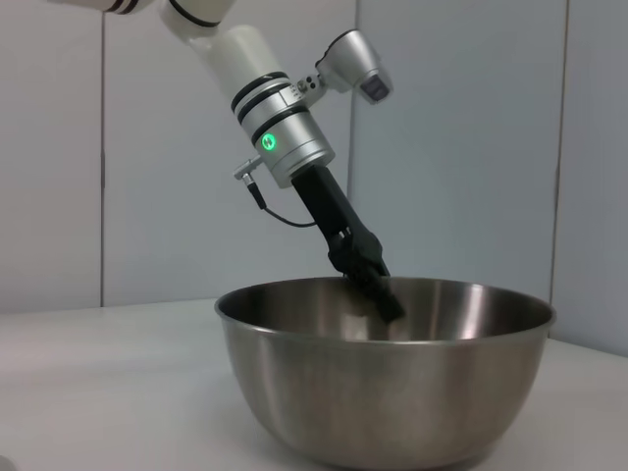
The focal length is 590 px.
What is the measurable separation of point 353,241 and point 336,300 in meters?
0.069

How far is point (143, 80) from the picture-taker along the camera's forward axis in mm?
824

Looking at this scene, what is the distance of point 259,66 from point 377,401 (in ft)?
1.048

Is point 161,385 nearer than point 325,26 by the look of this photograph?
Yes

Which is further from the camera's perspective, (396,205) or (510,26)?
(396,205)

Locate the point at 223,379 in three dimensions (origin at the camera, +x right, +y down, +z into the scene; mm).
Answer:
(-91, 134, 559)

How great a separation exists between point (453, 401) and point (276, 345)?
4.19 inches

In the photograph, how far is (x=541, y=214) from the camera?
736 millimetres

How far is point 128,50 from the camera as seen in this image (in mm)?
810

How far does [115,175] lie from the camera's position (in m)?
0.821

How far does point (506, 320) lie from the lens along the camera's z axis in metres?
0.473

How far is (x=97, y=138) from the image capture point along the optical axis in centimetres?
80.7

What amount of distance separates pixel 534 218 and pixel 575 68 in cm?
18.2

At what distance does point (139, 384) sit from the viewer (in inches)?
21.25

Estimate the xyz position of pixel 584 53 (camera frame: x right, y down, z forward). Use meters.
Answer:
(0.303, -0.211, 0.689)

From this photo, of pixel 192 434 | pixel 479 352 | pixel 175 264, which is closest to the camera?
pixel 479 352

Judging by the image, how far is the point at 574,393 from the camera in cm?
54.2

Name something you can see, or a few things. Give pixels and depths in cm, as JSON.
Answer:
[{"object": "bowl", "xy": [383, 392], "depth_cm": 33.2}]
